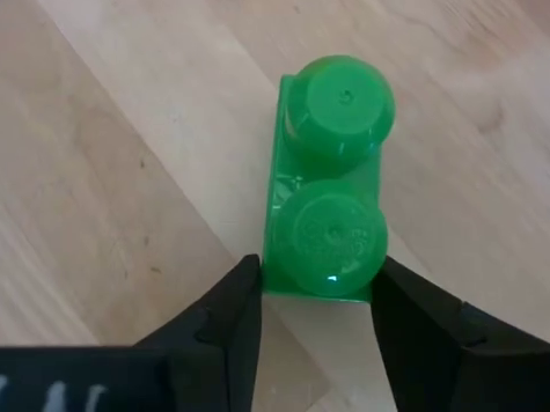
From the lens, the green block is about 8.7 cm away.
Measured across, the green block comes to 3.0 cm.
The length of the green block is about 6.0 cm.
